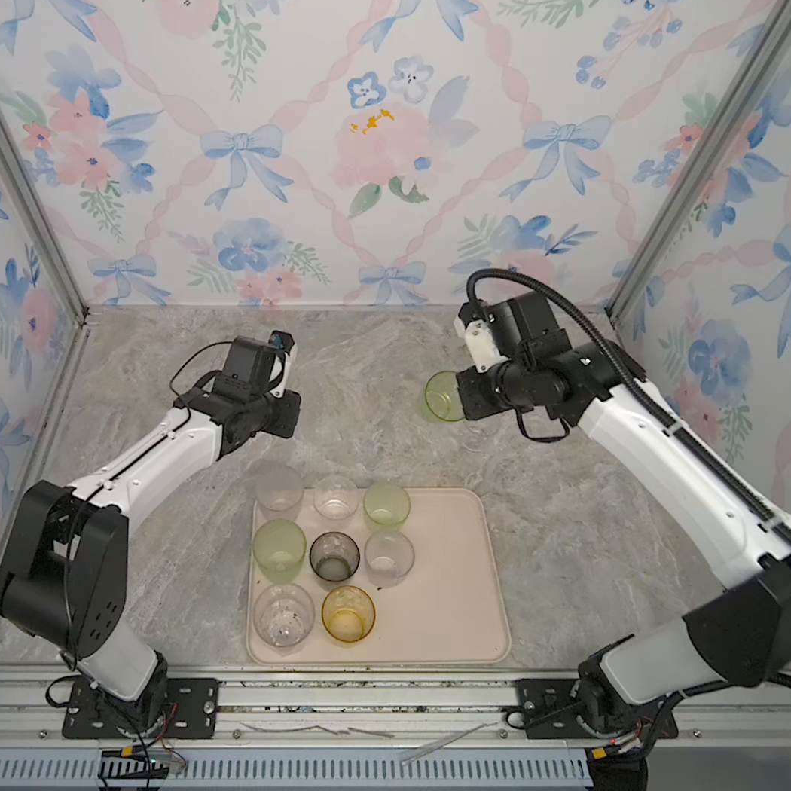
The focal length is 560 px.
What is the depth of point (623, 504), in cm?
95.9
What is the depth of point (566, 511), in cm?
94.9
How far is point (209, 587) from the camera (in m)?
0.861
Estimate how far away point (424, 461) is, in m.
1.010
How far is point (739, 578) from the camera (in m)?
0.440
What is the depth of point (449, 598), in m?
0.853
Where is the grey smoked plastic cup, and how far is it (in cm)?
(334, 556), 87.8 cm
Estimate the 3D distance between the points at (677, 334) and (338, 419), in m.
0.678
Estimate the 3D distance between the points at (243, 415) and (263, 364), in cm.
7.8
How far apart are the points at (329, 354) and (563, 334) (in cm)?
61.4
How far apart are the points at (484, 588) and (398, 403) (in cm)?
36.8
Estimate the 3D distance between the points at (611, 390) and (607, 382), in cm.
1.7
